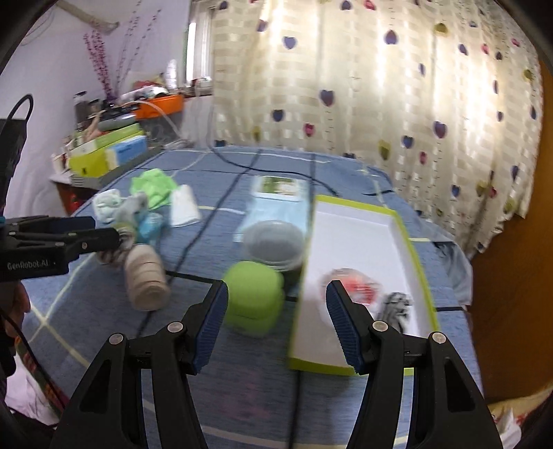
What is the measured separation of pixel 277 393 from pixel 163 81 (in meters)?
1.051

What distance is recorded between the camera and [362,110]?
568 millimetres

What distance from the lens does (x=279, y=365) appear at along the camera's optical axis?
16.5 centimetres

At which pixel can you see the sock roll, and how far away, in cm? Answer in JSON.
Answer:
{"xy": [145, 276], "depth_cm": 17.9}

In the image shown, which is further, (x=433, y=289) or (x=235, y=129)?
(x=235, y=129)

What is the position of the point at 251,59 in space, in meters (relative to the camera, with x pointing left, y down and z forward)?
(0.078, -0.566, 0.528)

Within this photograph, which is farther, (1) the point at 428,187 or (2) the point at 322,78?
(1) the point at 428,187

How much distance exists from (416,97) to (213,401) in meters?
0.828

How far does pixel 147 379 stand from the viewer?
13.2 centimetres

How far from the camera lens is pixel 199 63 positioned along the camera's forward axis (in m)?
0.696

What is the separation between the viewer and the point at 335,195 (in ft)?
1.429

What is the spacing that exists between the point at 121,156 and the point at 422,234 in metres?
0.786

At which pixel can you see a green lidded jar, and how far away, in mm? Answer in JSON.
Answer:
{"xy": [252, 297], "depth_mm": 159}

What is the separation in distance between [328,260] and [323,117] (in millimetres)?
591

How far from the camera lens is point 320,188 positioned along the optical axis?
1.493 feet

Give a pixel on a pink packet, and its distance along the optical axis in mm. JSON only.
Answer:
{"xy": [355, 287], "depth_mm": 204}

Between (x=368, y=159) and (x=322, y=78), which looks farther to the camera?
(x=368, y=159)

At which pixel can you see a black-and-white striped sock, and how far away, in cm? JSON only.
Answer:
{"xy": [393, 304], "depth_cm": 18.5}

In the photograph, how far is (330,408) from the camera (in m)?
0.129

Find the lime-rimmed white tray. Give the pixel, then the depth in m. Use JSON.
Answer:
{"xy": [414, 259], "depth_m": 0.244}

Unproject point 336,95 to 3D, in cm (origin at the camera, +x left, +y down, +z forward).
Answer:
(-20.3, -45.2, 58.0)

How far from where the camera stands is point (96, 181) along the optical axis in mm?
424
